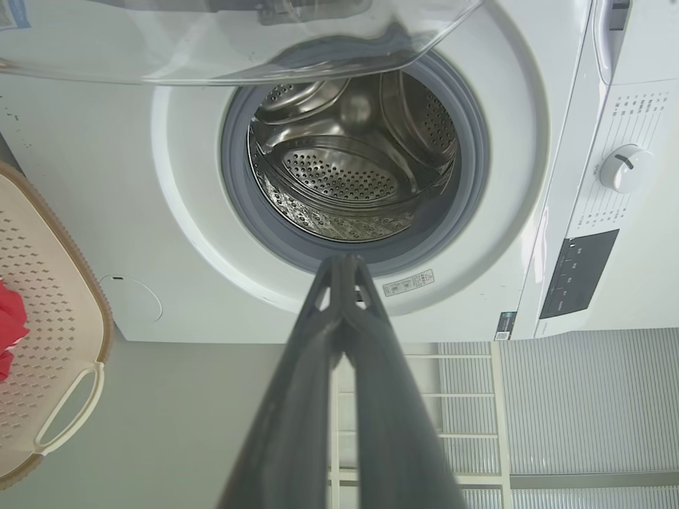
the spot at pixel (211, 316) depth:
0.593 metres
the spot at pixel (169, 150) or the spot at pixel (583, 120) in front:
the spot at pixel (583, 120)
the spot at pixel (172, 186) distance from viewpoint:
0.474 metres
